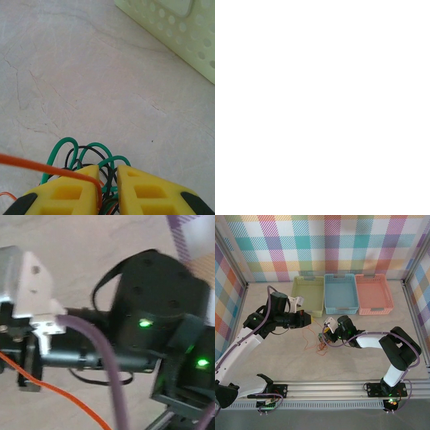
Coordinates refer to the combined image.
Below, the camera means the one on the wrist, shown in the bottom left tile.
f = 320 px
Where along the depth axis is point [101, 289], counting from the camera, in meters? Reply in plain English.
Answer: In camera coordinates, point [101, 289] has a depth of 0.525 m.
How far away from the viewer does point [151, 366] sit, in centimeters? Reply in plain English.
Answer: The camera sees point [151, 366] at a depth of 28.7 cm.
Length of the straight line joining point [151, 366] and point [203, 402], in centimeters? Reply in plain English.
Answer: Going straight from point [151, 366] to point [203, 402] covers 5.5 cm.
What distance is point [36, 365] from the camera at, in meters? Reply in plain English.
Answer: From the viewpoint of this photo, point [36, 365] is 0.261 m away.
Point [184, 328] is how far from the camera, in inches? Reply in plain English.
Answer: Point [184, 328] sits 8.9 in from the camera.
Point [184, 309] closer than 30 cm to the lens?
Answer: yes
